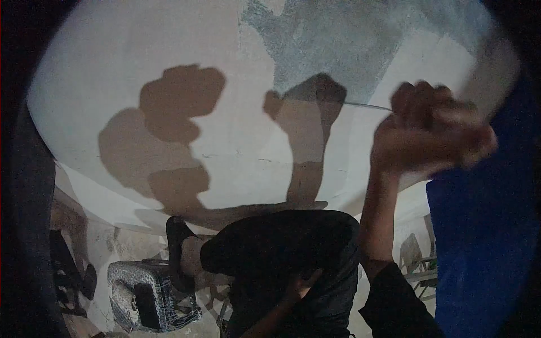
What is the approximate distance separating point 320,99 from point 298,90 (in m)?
0.031

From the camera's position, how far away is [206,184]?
34.5cm

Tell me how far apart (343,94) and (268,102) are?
93mm

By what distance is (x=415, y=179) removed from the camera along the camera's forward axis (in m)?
0.443

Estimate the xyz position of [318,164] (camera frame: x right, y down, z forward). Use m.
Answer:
(0.072, -0.021, 0.322)

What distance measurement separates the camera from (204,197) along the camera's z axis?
1.290 feet

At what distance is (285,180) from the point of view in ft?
1.183

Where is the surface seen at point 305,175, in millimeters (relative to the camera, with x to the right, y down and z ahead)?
(51, -2, 352)

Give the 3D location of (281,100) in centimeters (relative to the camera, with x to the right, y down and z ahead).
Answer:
(0.1, -9.0, 19.2)

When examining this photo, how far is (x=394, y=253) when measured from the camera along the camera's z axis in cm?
115.2

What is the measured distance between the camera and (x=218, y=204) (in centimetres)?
42.6

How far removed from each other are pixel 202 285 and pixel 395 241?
4.982ft

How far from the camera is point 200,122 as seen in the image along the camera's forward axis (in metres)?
0.205

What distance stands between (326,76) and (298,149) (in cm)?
13.2

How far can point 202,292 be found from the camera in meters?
0.738

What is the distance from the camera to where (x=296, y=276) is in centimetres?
40.4
